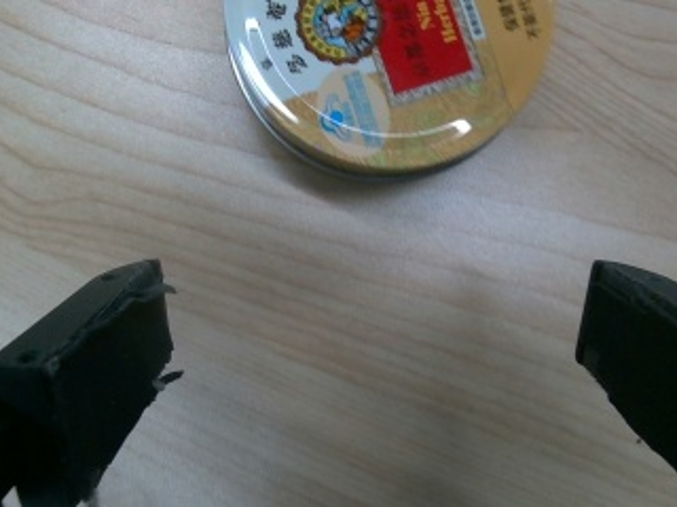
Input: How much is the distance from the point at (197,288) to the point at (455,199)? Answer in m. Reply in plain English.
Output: The distance separating the point at (197,288) and the point at (455,199) is roughly 0.070 m.
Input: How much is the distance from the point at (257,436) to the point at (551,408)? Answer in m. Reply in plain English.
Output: The distance separating the point at (257,436) and the point at (551,408) is roughly 0.077 m.
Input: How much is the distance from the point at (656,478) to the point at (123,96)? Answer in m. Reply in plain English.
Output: The distance separating the point at (656,478) and the point at (123,96) is roughly 0.172 m.
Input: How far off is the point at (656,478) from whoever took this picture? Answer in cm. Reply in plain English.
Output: The range from the camera to the point at (656,478) is 12.4 cm.
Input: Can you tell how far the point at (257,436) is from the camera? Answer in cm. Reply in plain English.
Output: The estimated depth of the point at (257,436) from the camera is 11.6 cm.
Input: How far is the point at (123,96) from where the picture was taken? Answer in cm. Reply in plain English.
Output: The depth of the point at (123,96) is 11.4 cm.
